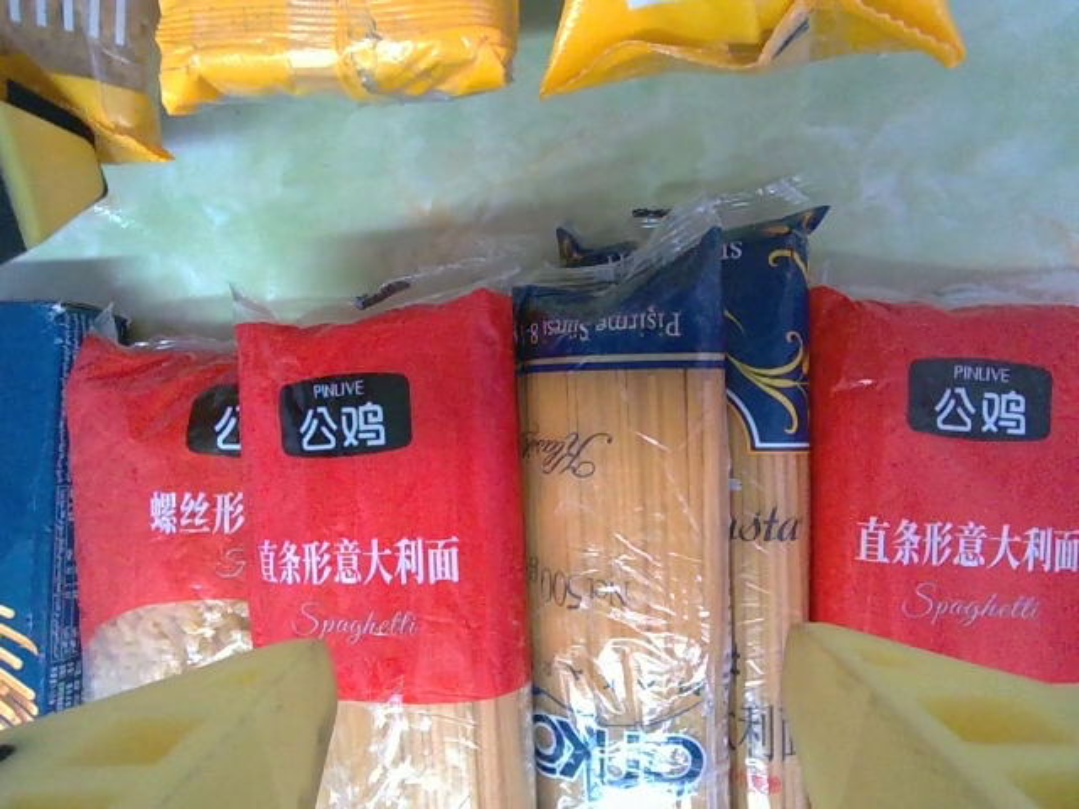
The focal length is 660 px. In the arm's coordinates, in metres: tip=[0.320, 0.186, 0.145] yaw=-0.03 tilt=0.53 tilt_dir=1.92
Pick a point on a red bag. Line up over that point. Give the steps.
Red bag: pixel (152, 412)
Going straight down, the gripper lands at: (618, 564)
Gap right in the picture ~ -0.154 m
Gap up in the picture ~ 0.044 m
Picture right, in the arm's axes = (cos(yaw), sin(yaw)) = (cos(-0.03), sin(-0.03)) = (1.000, -0.030)
Picture up, in the arm's axes = (-sin(yaw), cos(yaw)) = (0.030, 1.000)
Move = gap right * picture right + gap up * picture up = -0.154 * (1.000, -0.030) + 0.044 * (0.030, 1.000) = (-0.153, 0.049) m
Target = tip + move = (0.320, 0.186) + (-0.153, 0.049) = (0.167, 0.235) m
Length of the move = sqrt((-0.153)**2 + 0.049**2) = 0.161 m
Lined up already (within 0.02 m)? 0.161 >= 0.02, so no
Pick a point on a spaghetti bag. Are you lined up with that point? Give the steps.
Spaghetti bag: pixel (383, 467)
Going straight down, the gripper lands at: (618, 564)
Gap right in the picture ~ -0.059 m
Gap up in the picture ~ 0.025 m
Picture right, in the arm's axes = (cos(yaw), sin(yaw)) = (cos(-0.03), sin(-0.03)) = (1.000, -0.030)
Picture up, in the arm's axes = (-sin(yaw), cos(yaw)) = (0.030, 1.000)
Move = gap right * picture right + gap up * picture up = -0.059 * (1.000, -0.030) + 0.025 * (0.030, 1.000) = (-0.058, 0.027) m
Target = tip + move = (0.320, 0.186) + (-0.058, 0.027) = (0.262, 0.213) m
Length of the move = sqrt((-0.058)**2 + 0.027**2) = 0.064 m
Lined up (within 0.02 m)? 0.064 >= 0.02, so no
